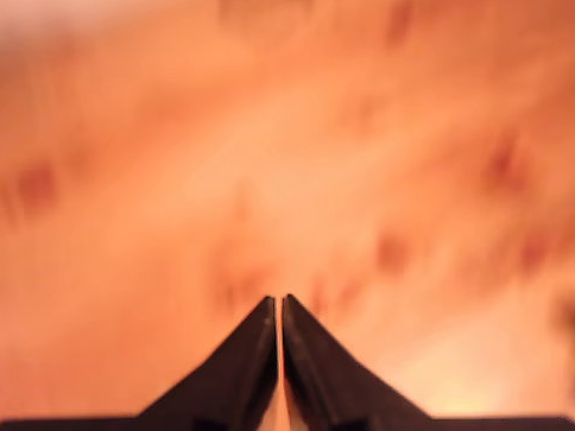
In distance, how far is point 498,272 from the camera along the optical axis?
434 millimetres

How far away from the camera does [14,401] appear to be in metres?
0.40

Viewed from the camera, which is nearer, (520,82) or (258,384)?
(258,384)

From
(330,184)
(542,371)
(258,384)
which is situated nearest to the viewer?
(258,384)

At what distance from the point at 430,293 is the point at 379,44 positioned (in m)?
0.30

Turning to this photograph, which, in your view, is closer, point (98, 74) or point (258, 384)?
point (258, 384)

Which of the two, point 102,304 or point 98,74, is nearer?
point 102,304

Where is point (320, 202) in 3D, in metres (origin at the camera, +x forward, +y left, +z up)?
(0.481, -0.029, 0.012)

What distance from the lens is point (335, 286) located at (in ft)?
1.42

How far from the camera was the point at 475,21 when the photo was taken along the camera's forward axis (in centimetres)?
60.4

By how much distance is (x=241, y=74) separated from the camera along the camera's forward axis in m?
0.58

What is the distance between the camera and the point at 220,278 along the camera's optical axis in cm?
44.4

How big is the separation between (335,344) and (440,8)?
0.60 metres

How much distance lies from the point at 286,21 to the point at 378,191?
0.27m

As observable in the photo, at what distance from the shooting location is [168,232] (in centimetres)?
47.3

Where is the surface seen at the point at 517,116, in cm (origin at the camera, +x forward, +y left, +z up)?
(52.2, -21.9, 9.5)

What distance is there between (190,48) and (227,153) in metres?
0.17

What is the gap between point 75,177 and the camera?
51.8 cm

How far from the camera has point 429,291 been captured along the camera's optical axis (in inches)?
16.82

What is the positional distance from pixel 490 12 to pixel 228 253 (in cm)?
41.2

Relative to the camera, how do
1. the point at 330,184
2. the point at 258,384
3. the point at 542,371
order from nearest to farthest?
the point at 258,384, the point at 542,371, the point at 330,184

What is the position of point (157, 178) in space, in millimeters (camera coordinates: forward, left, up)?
(510, 125, 35)

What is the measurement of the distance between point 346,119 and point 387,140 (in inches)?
1.90
